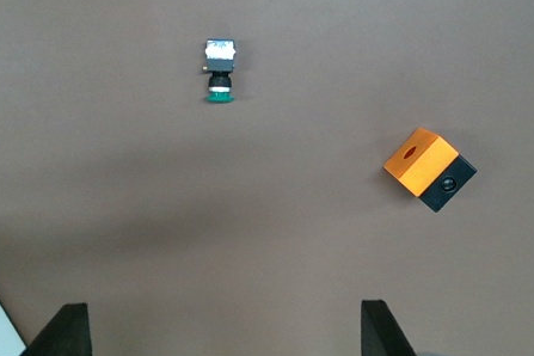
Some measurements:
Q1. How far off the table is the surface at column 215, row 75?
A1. 1.9 cm

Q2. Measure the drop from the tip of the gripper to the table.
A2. 46.2 cm

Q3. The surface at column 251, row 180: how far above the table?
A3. 0.0 cm

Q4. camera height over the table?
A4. 61.2 cm

